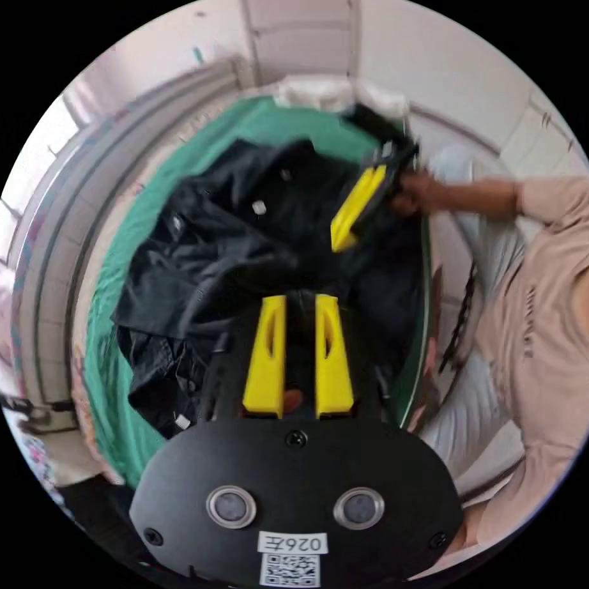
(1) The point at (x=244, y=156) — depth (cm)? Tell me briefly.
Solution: Roughly 36.8cm.
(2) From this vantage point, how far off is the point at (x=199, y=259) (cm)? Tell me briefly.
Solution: Somewhere near 28.9cm.
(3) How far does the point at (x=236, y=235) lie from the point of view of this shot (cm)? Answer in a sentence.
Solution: The depth is 30.5cm.
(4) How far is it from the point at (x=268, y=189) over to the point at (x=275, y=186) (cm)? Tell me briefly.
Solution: Somewhere around 1.6cm.
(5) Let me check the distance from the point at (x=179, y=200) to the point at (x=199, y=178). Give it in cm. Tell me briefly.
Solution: 11.3cm
